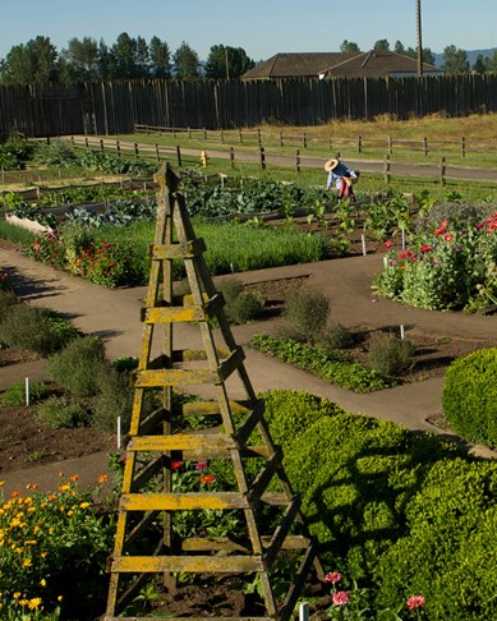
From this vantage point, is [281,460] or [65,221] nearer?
[281,460]

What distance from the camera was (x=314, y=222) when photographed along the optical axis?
20106 millimetres

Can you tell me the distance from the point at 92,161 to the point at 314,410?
90.2 ft

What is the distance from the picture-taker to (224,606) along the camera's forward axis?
18.2 feet

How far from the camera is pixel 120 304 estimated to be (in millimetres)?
14395

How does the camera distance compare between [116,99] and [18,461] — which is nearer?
[18,461]

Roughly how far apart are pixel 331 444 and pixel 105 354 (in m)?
5.46

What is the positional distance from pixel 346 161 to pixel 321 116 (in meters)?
17.4

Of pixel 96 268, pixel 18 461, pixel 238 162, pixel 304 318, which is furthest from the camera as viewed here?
pixel 238 162

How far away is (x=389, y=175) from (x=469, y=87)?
27.5m

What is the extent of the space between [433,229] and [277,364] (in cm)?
469

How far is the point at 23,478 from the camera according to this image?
773 cm

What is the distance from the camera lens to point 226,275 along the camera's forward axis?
15791mm

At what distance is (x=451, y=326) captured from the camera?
12.1 m

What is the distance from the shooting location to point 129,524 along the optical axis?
20.2 feet

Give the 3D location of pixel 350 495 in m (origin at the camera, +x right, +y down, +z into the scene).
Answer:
(0.61, 1.10, 5.77)

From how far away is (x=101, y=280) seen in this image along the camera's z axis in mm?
15710

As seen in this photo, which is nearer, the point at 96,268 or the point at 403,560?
the point at 403,560

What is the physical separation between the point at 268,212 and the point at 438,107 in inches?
1284

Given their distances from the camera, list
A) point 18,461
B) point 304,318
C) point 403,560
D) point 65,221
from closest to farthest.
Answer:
point 403,560, point 18,461, point 304,318, point 65,221

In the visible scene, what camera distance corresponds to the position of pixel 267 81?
50.0 meters

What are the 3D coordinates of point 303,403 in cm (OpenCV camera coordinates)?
(41, 69, 715)

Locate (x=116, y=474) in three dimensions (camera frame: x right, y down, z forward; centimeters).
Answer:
(-98, 123, 713)
